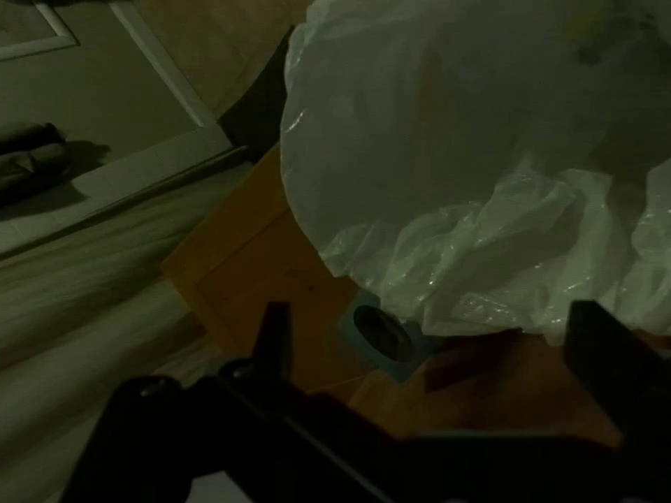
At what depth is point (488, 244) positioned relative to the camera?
278 millimetres

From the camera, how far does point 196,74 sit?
84.89 inches

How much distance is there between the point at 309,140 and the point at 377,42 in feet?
0.195

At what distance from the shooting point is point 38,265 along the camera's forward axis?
4.972 ft

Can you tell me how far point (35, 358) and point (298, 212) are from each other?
55.28 inches

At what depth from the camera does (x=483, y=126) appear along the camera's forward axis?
32.6cm

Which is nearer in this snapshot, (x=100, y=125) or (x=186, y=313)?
(x=186, y=313)

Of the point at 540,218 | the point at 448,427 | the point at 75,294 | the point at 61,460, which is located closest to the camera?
the point at 540,218

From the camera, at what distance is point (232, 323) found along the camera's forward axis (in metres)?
1.113

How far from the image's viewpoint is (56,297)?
1.499 m

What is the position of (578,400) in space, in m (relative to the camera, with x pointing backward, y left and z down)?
(-0.491, -0.233, 0.143)

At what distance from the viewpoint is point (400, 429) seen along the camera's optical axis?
0.668 m

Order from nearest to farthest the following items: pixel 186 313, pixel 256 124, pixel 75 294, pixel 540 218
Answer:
pixel 540 218 → pixel 75 294 → pixel 186 313 → pixel 256 124

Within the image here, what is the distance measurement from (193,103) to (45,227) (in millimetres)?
852

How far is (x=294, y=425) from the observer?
3.52 inches

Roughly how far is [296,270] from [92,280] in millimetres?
971

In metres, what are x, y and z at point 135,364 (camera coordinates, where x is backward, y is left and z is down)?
(-1.536, 0.601, 0.339)

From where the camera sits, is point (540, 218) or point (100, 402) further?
point (100, 402)

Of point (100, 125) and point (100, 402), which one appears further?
point (100, 125)

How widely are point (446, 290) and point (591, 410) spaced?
290mm

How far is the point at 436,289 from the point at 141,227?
5.412 feet

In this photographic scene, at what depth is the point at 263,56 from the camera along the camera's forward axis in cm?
190.6

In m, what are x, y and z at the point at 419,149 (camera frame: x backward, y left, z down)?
(-0.305, -0.050, -0.061)
